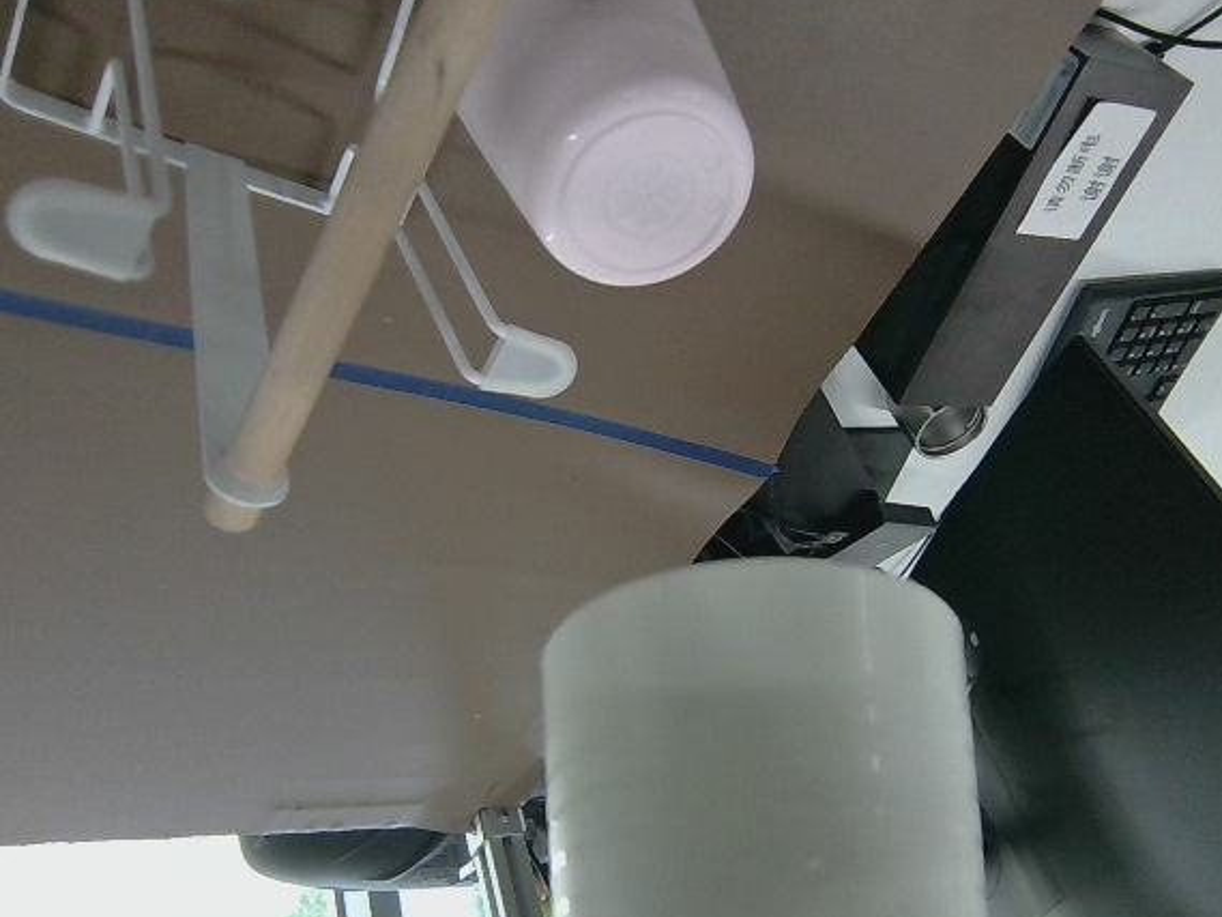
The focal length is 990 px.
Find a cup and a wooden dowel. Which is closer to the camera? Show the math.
Cup: pixel (761, 739), depth ~ 11.6 cm
Wooden dowel: pixel (456, 20), depth ~ 18.2 cm
Depths: 11.6 < 18.2
Closer to the camera: cup
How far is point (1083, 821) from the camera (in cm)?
52.5
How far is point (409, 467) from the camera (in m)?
0.489
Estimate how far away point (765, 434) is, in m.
0.557
